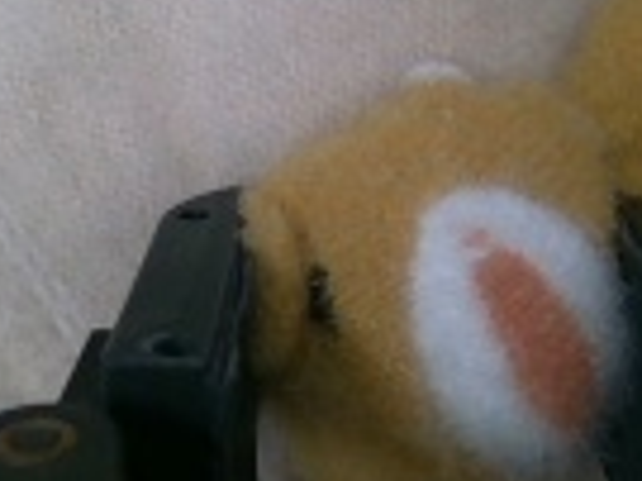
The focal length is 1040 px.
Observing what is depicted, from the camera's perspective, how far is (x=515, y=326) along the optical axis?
0.074m

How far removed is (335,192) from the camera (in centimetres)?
7.9

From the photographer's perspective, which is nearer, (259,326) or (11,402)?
(259,326)

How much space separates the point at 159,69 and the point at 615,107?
0.129ft

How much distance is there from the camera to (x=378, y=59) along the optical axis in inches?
3.60

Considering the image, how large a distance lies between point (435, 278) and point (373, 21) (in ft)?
0.093

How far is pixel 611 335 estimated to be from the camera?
0.078 metres

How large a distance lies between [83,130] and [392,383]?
3.6cm

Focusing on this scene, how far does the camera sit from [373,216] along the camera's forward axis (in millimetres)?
77

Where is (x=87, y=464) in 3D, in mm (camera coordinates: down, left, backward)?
(14, 14, -64)

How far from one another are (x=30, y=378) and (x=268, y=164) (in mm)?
32

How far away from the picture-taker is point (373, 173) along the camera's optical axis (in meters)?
0.079

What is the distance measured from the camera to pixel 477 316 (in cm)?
7.4

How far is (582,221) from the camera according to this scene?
0.079 m

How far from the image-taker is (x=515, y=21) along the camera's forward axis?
9.2 centimetres

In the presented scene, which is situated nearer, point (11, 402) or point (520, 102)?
point (520, 102)

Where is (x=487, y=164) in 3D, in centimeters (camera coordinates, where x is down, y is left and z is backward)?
(-0.6, -1.3, -7.8)

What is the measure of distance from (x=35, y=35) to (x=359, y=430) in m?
0.046

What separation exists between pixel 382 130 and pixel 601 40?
0.022 meters

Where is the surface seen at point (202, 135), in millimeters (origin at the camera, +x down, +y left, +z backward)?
(-9, 10, -90)
